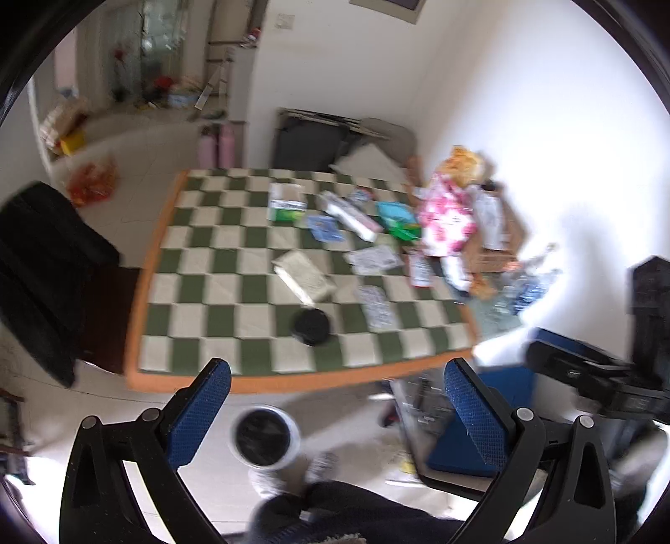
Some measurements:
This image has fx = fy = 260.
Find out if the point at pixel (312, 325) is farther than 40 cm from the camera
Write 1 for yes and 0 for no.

1

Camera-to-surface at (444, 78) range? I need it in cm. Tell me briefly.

About 97.8 cm from the camera.

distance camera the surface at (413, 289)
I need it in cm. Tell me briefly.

The camera is 66.8 cm from the surface at (413, 289).

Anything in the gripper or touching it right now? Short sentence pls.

No, the gripper is open with nothing between its fingers.

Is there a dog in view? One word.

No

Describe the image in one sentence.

A wide-angle view of a room with a table under a green and white checkered cloth, cluttered with packets and bags, with two black gripper fingers with blue pads in the foreground.

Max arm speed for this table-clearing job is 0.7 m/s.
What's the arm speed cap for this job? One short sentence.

The arm speed cap is 0.7 m/s.

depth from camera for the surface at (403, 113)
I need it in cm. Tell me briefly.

127.7 cm, roughly.

